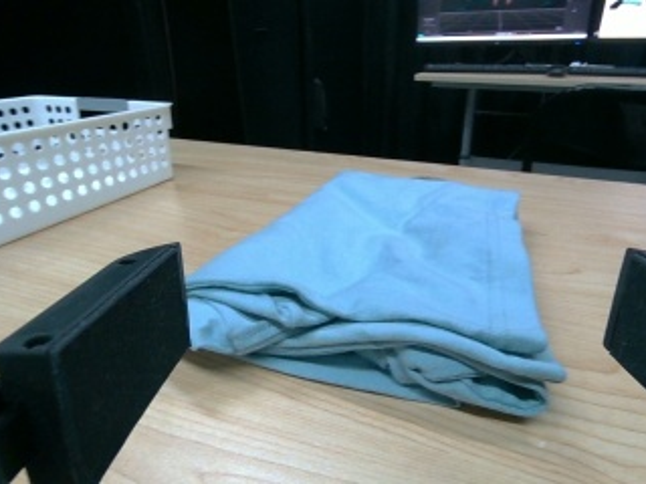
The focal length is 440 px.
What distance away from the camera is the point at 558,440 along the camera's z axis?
16.8 centimetres

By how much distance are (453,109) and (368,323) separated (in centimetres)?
209.5

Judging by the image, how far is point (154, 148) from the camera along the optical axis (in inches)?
18.56

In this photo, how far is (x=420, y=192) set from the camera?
334 millimetres

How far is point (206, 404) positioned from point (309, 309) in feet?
0.200

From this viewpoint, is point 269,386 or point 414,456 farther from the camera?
point 269,386

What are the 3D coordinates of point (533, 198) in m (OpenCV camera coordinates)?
(0.212, -0.044, 0.427)

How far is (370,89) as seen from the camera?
2.213 meters

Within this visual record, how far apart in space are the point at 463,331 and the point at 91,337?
0.492 ft

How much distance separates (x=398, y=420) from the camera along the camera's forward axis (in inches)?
7.15

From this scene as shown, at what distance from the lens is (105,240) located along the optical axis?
1.171 ft

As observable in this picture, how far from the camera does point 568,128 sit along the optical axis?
813mm

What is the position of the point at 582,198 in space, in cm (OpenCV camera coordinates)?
(26.4, -4.4, 42.9)

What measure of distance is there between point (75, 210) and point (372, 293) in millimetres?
311

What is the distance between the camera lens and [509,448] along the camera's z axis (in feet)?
0.547

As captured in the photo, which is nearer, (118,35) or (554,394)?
(554,394)

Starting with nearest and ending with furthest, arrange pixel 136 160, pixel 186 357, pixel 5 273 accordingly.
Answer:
1. pixel 186 357
2. pixel 5 273
3. pixel 136 160
